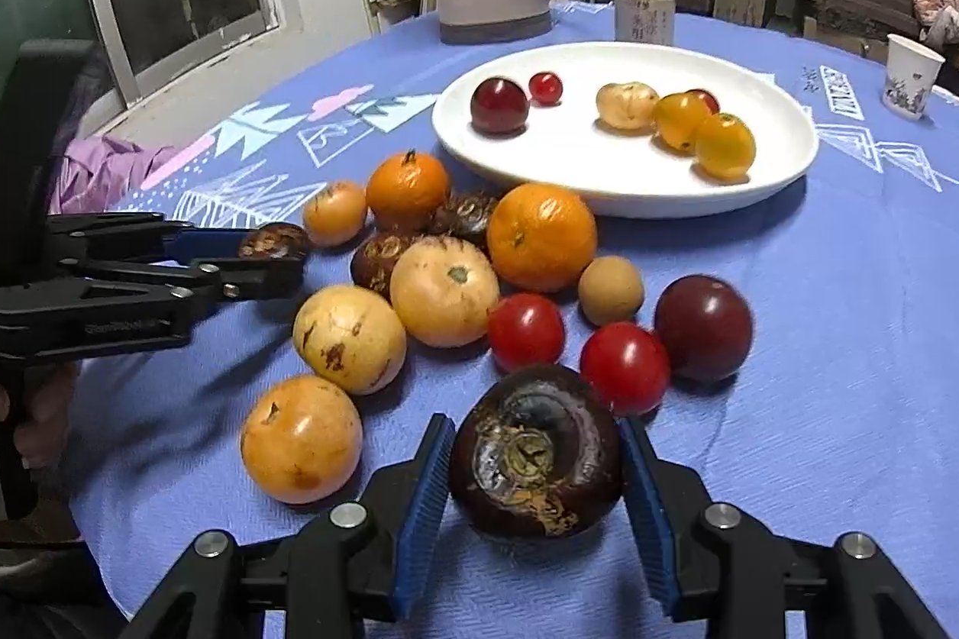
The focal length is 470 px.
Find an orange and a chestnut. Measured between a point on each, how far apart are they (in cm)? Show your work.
Orange: at (542, 230), depth ~ 18.4 cm
Chestnut: at (534, 468), depth ~ 10.2 cm
Offset across the image ~ 6.8 cm
Depth offset = 18.4 - 10.2 = 8.2 cm
Distance = sqrt(offset across the image**2 + depth offset**2) = sqrt(6.8**2 + 8.2**2) = 10.7 cm
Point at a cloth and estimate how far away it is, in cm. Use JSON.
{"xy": [924, 392], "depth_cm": 15.3}
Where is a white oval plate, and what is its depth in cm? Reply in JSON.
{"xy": [623, 175], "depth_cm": 26.3}
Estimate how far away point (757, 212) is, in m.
0.244
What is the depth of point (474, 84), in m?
0.329
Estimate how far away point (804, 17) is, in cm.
102.1
